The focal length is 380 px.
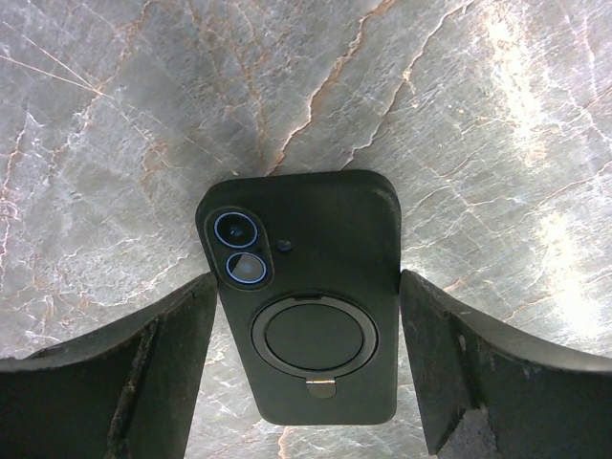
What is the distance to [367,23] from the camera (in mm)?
108

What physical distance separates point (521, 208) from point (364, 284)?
0.07 m

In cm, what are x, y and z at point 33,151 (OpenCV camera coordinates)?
(-10.2, -2.9, 13.6)

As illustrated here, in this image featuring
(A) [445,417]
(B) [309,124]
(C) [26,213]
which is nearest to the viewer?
(A) [445,417]

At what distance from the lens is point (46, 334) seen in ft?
0.64

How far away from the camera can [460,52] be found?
11.1 cm

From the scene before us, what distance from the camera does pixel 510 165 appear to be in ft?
0.43

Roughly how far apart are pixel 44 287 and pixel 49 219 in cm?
4.3

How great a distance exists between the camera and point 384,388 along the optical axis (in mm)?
185

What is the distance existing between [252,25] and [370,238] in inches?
3.12

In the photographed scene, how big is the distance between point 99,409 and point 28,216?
0.405 feet

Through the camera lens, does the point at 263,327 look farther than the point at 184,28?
Yes

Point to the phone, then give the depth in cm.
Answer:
(302, 292), 15.2 cm

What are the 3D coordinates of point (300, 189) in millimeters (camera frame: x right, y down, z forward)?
(-4, -14, 129)

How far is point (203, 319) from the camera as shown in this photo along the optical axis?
0.426 feet

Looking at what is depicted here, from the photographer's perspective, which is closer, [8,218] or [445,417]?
[445,417]

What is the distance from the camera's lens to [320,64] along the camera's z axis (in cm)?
11.5

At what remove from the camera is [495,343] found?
0.08 m
